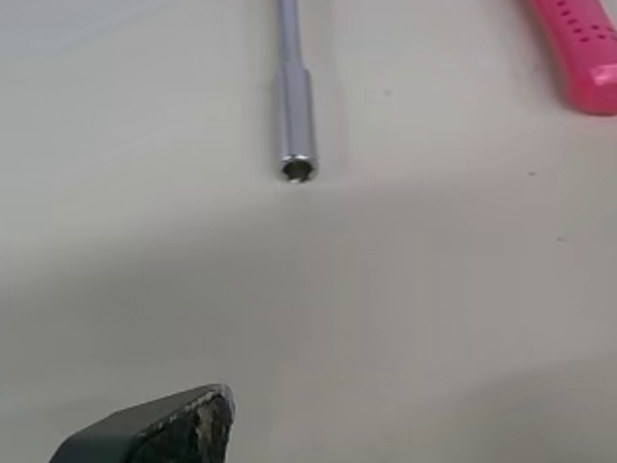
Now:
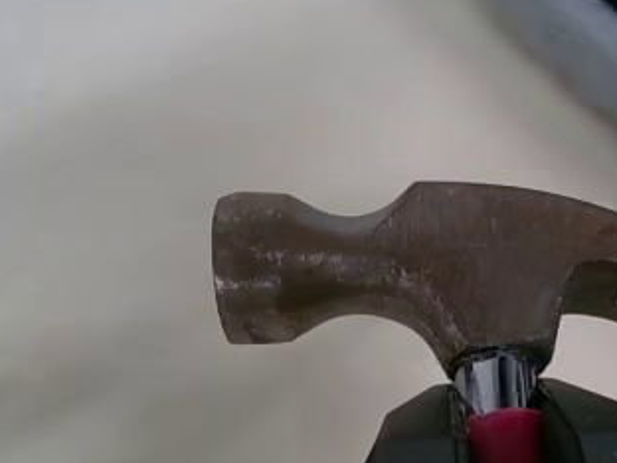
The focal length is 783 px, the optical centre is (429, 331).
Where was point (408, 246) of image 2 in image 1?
out of view
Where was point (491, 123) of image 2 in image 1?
out of view
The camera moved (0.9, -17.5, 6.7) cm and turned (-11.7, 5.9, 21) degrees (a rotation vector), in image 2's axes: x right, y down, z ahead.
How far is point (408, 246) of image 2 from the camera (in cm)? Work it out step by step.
Same point in image 1: out of view, so can't triangulate
Depth by eye ~ 10.1 cm
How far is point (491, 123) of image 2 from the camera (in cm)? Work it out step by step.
Same point in image 1: out of view, so can't triangulate
Depth by eye ~ 17.5 cm
